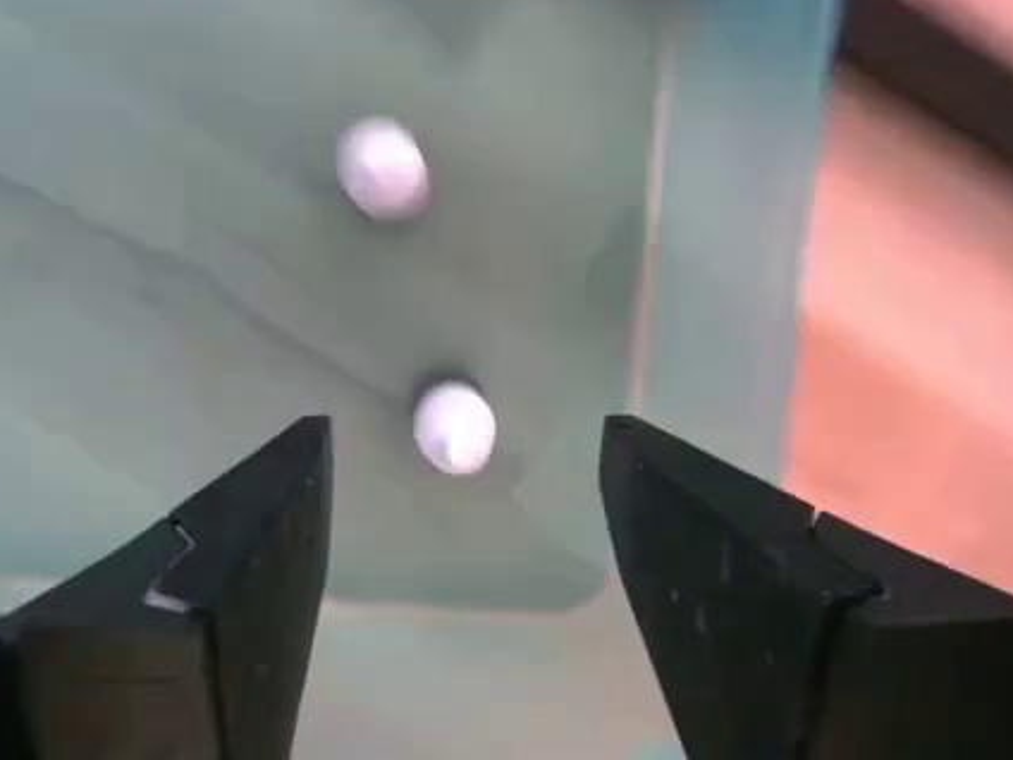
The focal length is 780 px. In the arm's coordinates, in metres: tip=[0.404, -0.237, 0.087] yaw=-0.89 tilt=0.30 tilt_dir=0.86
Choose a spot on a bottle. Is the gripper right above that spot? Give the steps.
Bottle: at (450, 426)
Where the gripper would land: (473, 386)
Offset right in the picture: about -0.006 m
Offset up in the picture: about -0.008 m
Picture right, in the arm's axes = (cos(yaw), sin(yaw)) = (cos(-0.89), sin(-0.89)) = (0.629, -0.777)
Picture up, in the arm's axes = (-sin(yaw), cos(yaw)) = (0.777, 0.629)
Move = offset right * picture right + offset up * picture up = -0.006 * (0.629, -0.777) + (-0.008) * (0.777, 0.629) = (-0.010, 0.000) m
Goal = tip + move = (0.404, -0.237) + (-0.010, 0.000) = (0.394, -0.237) m
Length of the move = sqrt((-0.010)^2 + 0.000^2) = 0.010 m
Lined up (within 0.02 m)? 0.010 < 0.02, so yes
